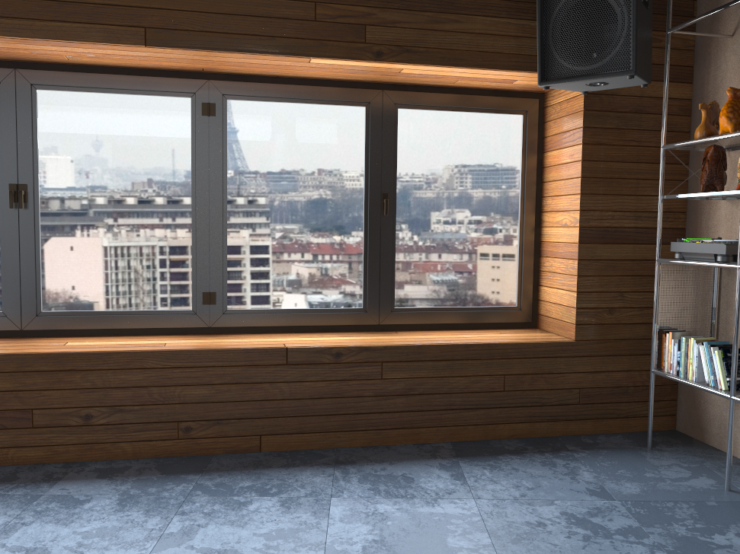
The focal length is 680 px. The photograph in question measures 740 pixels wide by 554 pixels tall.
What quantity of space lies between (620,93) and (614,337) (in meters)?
1.33

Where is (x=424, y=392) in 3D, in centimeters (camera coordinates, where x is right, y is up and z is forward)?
(28, -61, 354)

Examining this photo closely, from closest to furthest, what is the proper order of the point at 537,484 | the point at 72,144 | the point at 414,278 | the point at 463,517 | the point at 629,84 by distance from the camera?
the point at 463,517 < the point at 537,484 < the point at 629,84 < the point at 72,144 < the point at 414,278

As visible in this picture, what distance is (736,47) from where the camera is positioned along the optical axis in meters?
3.42

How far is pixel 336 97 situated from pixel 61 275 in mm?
1772

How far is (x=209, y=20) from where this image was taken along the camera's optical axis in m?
3.18

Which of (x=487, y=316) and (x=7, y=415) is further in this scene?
(x=487, y=316)

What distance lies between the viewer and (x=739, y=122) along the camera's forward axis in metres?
2.98

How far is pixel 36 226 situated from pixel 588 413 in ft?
10.3

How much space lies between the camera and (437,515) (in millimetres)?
2667

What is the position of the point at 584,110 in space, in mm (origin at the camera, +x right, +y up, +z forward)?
(1148, 889, 3617)

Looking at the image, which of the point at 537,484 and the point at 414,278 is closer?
the point at 537,484

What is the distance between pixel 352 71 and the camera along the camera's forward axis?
3.58m

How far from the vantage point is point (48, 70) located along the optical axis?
347cm

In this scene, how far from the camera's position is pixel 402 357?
350 cm

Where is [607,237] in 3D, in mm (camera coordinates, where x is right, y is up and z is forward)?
(1299, 214, 3699)

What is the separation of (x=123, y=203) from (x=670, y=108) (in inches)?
119

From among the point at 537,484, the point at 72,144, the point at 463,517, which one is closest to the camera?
the point at 463,517

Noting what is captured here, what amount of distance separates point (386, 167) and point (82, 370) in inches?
76.1

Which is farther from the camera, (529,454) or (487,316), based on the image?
(487,316)

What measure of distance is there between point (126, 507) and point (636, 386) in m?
2.74

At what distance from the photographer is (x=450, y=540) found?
245 cm

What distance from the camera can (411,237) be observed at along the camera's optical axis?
396 centimetres
